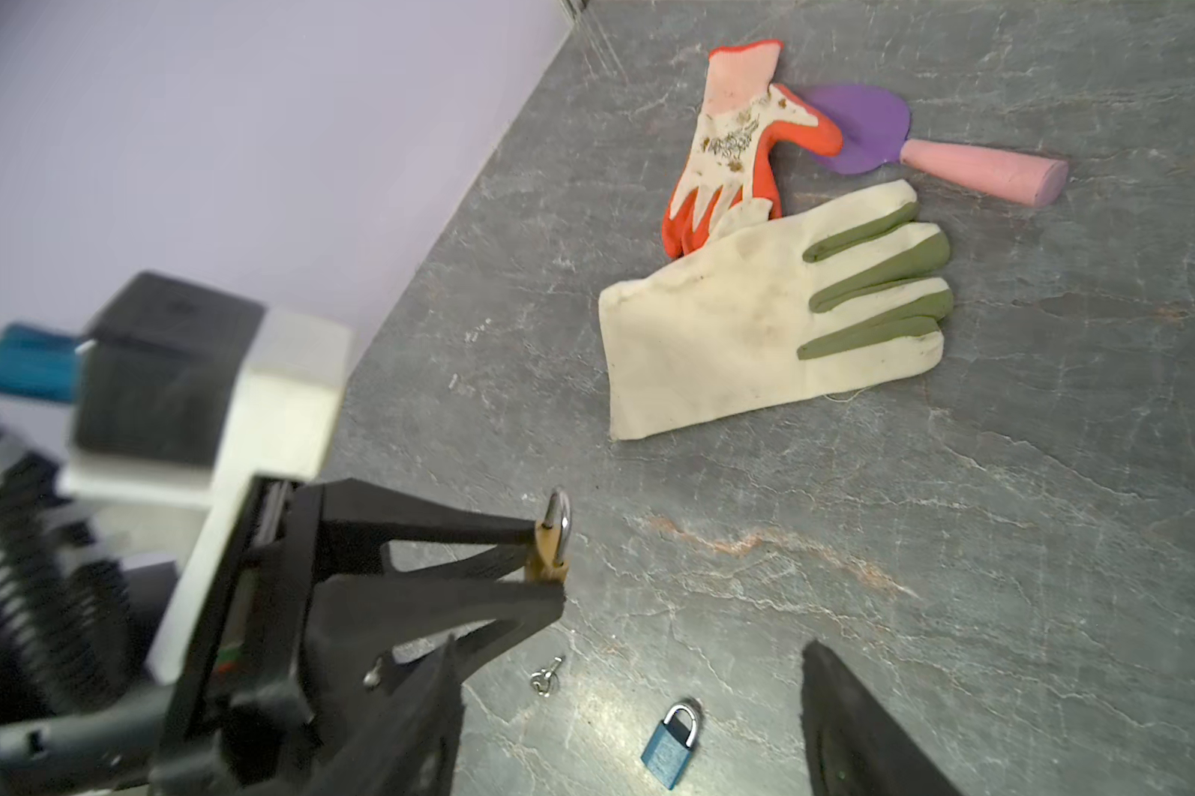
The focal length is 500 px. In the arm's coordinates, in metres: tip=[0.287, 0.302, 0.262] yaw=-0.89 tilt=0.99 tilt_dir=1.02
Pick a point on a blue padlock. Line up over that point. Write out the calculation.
Blue padlock: pixel (671, 746)
Where the gripper would land: (816, 650)
Offset right in the image ≈ -0.092 m
Offset up in the image ≈ -0.049 m
Image right, in the arm's axes = (cos(yaw), sin(yaw)) = (cos(-0.89), sin(-0.89)) = (0.629, -0.777)
Image up, in the arm's axes = (-sin(yaw), cos(yaw)) = (0.777, 0.629)
Move = offset right · image right + offset up · image up = -0.092 · (0.629, -0.777) + (-0.049) · (0.777, 0.629) = (-0.096, 0.041) m
New position = tip + move = (0.287, 0.302) + (-0.096, 0.041) = (0.191, 0.343) m
Distance to move = √((-0.096)² + 0.041²) = 0.104 m
Lined up before the move (within 0.02 m)? 0.104 ≥ 0.02, so no
